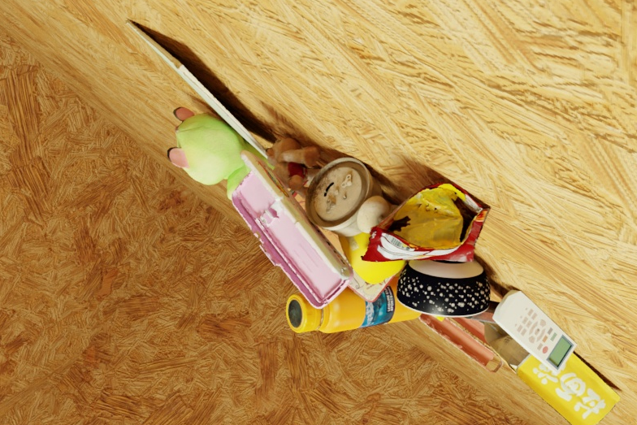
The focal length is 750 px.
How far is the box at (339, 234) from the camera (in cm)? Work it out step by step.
Edge pixels: (293, 165), (374, 298)
Real size ~ 23.4 cm
Size in the image = sqrt((374 - 293)**2 + (298 - 165)**2) = 156 px
Distance from the camera = focal length * real size / size in the image = 750 * 23.4 / 156 = 112.5 cm
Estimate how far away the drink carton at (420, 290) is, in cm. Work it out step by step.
Edge pixels: (396, 289), (444, 314)
Real size ~ 9.4 cm
Size in the image = sqrt((444 - 396)**2 + (314 - 289)**2) = 54 px
Distance from the camera = focal length * real size / size in the image = 750 * 9.4 / 54 = 130.6 cm
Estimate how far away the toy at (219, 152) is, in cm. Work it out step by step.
Edge pixels: (175, 111), (250, 171)
Real size ~ 15.9 cm
Size in the image = sqrt((250 - 175)**2 + (171 - 111)**2) = 96 px
Distance from the camera = focal length * real size / size in the image = 750 * 15.9 / 96 = 124.2 cm
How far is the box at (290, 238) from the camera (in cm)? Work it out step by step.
Edge pixels: (240, 158), (348, 284)
Real size ~ 21.1 cm
Size in the image = sqrt((348 - 240)**2 + (284 - 158)**2) = 166 px
Distance from the camera = focal length * real size / size in the image = 750 * 21.1 / 166 = 95.3 cm
